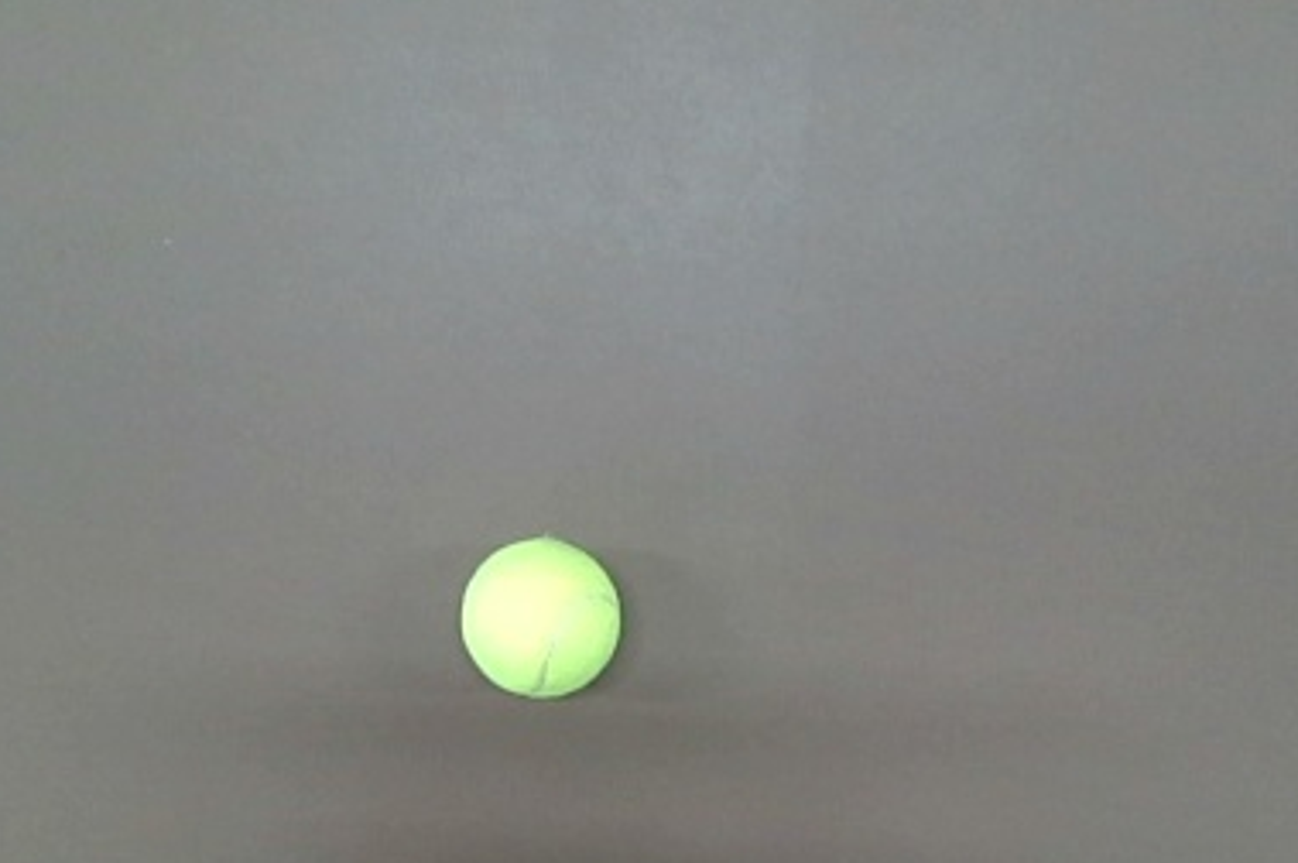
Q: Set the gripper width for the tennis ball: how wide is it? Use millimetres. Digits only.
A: 64
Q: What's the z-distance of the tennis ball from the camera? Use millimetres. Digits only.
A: 529
